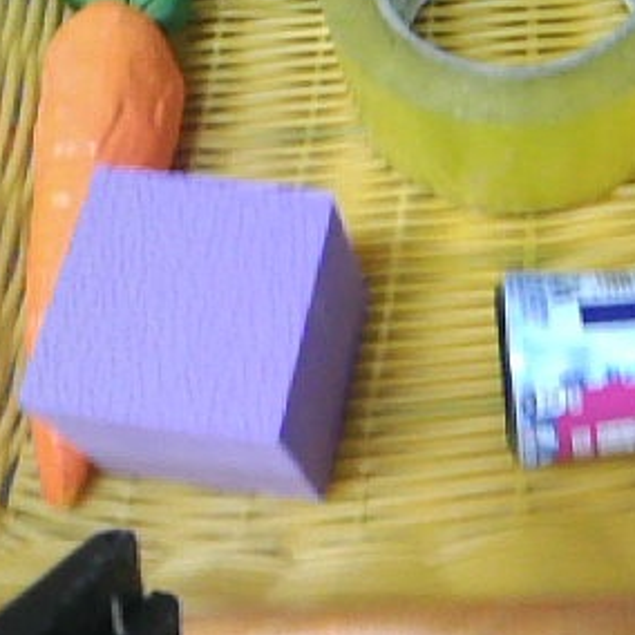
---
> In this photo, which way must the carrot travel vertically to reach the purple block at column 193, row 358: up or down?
Down.
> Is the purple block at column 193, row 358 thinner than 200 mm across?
Yes.
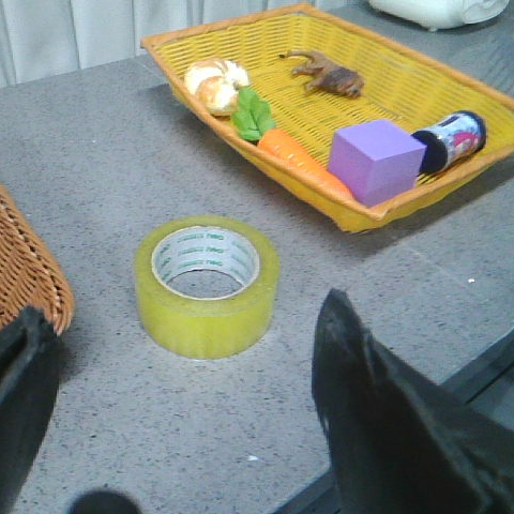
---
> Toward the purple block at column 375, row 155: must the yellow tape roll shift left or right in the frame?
Right.
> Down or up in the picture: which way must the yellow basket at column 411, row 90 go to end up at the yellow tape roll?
Down.
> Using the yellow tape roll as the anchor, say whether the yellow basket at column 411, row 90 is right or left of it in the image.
Right.
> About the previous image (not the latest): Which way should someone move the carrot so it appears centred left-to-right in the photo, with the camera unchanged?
Right.
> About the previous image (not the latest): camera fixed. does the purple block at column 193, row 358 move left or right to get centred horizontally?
Right.
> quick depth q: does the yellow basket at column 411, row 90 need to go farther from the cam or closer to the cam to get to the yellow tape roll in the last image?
Closer.
